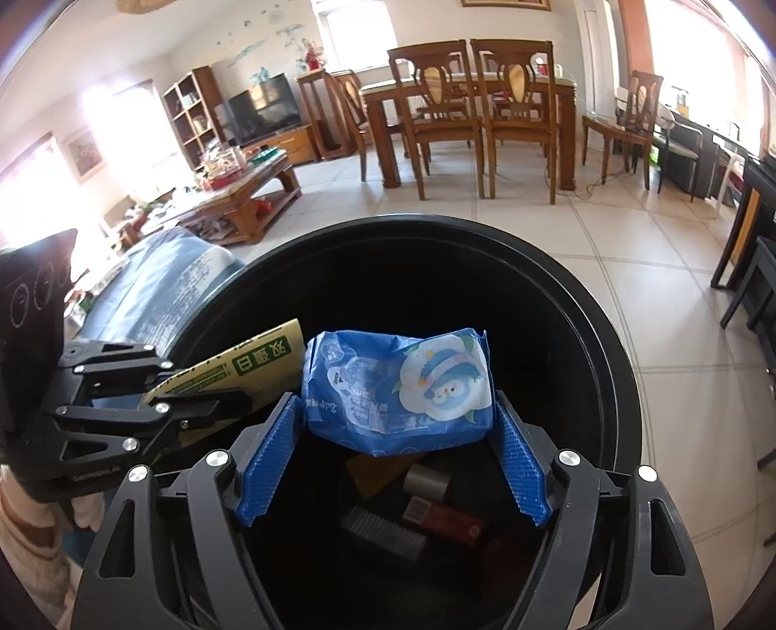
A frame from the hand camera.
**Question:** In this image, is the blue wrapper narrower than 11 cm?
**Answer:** yes

